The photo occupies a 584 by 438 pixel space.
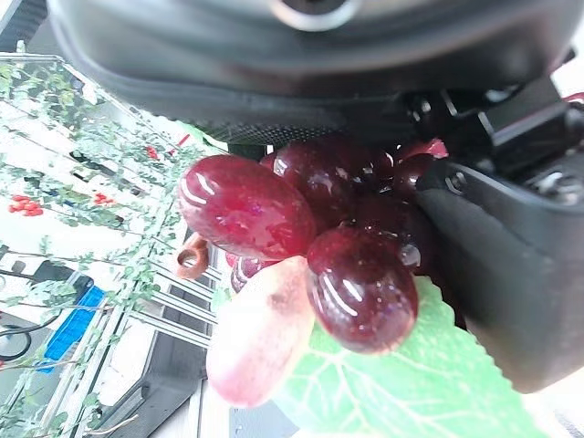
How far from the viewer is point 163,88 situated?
5.3 centimetres

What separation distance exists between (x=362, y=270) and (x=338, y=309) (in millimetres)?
11

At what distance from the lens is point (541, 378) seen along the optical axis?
7.2 cm

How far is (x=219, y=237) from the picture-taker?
7.1 centimetres

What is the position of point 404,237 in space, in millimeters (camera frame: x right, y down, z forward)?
(26, 2, 76)

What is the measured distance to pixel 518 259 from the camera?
0.061 meters

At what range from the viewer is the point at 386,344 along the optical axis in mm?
69

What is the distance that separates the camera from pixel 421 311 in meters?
0.078

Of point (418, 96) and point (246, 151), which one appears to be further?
point (246, 151)

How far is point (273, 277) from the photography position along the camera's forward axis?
0.236 feet

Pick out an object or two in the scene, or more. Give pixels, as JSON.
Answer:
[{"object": "grapes", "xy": [310, 236]}, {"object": "green leaf", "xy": [401, 382]}]

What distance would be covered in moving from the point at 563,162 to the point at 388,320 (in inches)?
1.97

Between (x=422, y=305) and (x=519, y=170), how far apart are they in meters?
0.041

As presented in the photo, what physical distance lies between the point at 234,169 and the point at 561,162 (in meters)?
0.072

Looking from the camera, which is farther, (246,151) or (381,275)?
(246,151)

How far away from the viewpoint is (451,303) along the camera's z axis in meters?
0.081

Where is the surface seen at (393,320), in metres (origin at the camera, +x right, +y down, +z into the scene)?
(0.021, 0.022, 0.066)
